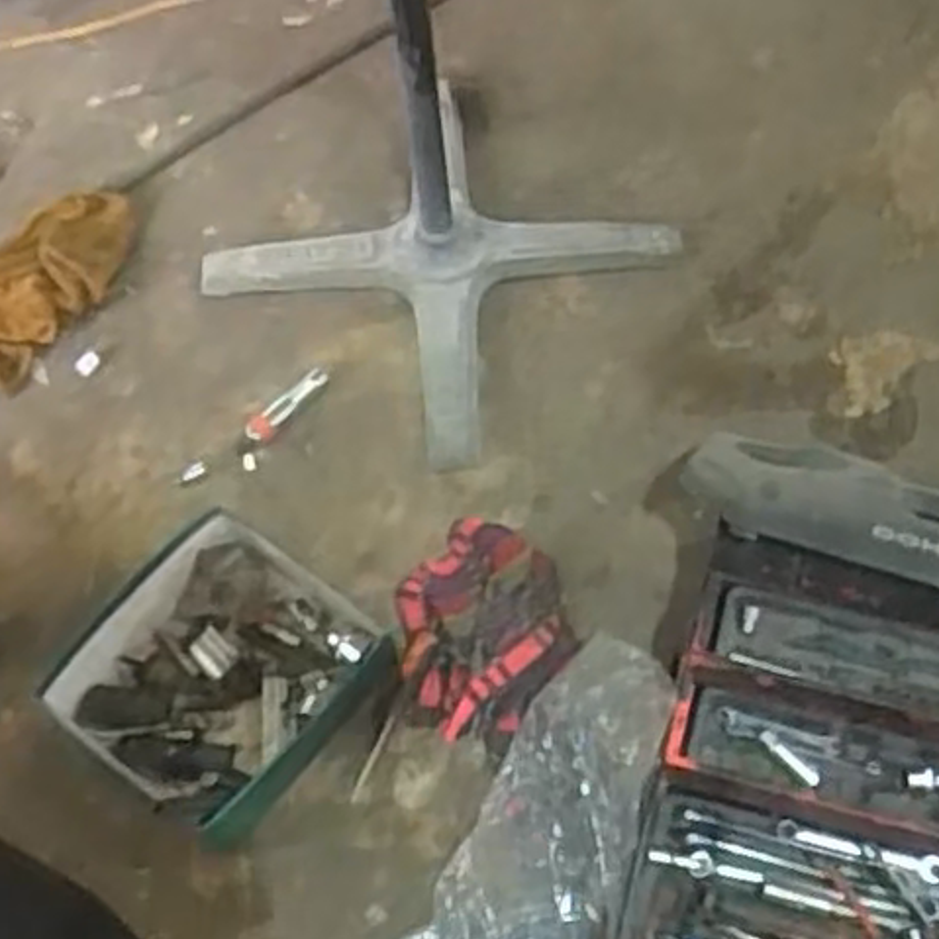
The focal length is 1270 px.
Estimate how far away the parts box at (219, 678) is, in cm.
130.9
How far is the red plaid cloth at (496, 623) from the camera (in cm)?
135.2
